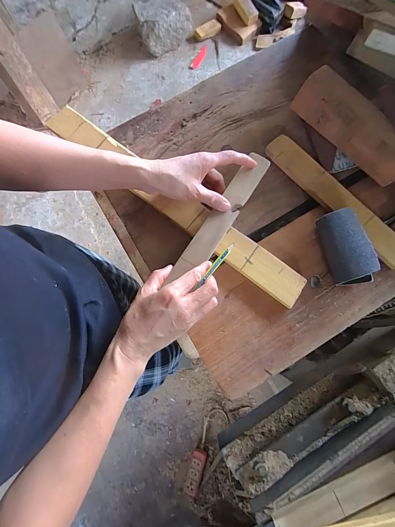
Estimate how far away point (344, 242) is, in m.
0.367
